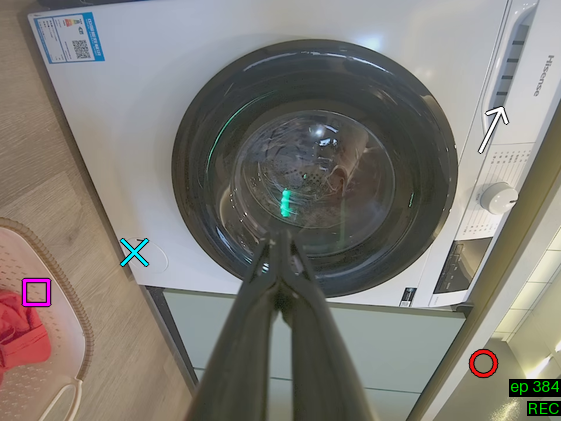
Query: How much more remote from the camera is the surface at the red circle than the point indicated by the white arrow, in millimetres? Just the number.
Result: 951
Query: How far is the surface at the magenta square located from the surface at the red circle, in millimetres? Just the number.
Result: 1747
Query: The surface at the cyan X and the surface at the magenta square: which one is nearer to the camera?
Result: surface at the magenta square
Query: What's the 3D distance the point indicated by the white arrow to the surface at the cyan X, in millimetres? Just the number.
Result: 774
